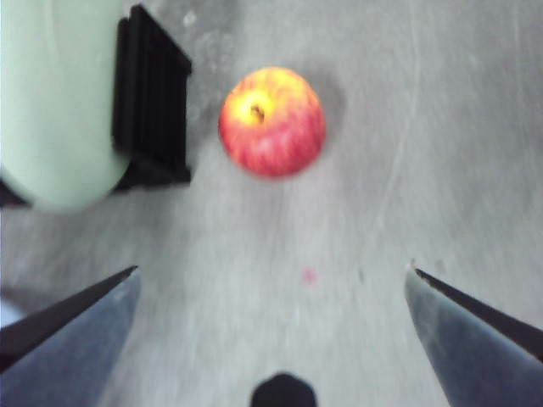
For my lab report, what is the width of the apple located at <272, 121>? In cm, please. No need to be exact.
7 cm
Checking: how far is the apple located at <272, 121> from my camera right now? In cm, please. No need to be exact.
25 cm
